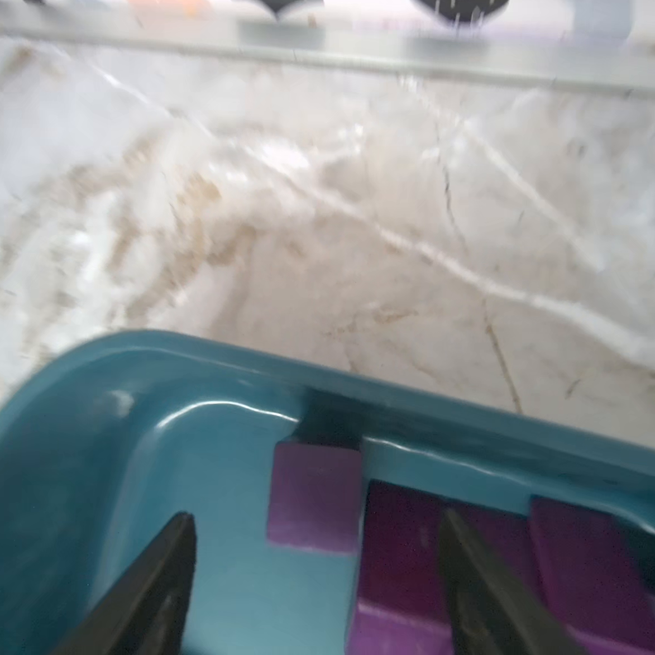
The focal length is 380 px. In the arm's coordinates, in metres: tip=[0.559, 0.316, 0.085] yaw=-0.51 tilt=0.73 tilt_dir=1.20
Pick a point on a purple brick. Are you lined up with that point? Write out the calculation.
Purple brick: at (316, 483)
Where the gripper would land, going straight down: (330, 509)
Gap right in the image ~ -0.005 m
Gap up in the image ~ 0.007 m
Image right, in the arm's axes = (cos(yaw), sin(yaw)) = (cos(-0.51), sin(-0.51)) = (0.873, -0.488)
Image up, in the arm's axes = (-sin(yaw), cos(yaw)) = (0.488, 0.873)
Move = gap right * image right + gap up * image up = -0.005 * (0.873, -0.488) + 0.007 * (0.488, 0.873) = (-0.001, 0.009) m
New position = tip + move = (0.559, 0.316) + (-0.001, 0.009) = (0.558, 0.325) m
Length of the move = sqrt((-0.001)**2 + 0.009**2) = 0.009 m
Lined up (within 0.02 m)? 0.009 < 0.02, so yes
